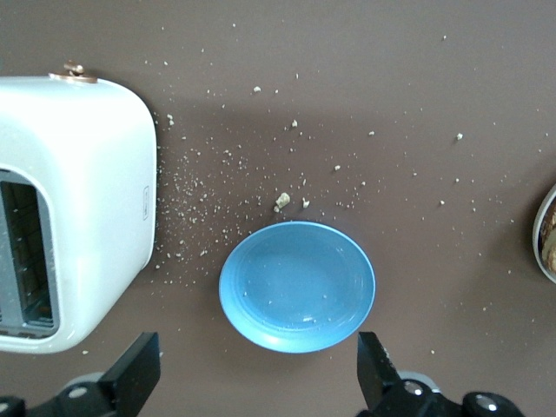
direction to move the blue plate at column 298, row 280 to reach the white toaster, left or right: left
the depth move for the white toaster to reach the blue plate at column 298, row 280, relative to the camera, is farther
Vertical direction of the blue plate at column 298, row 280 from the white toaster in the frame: down
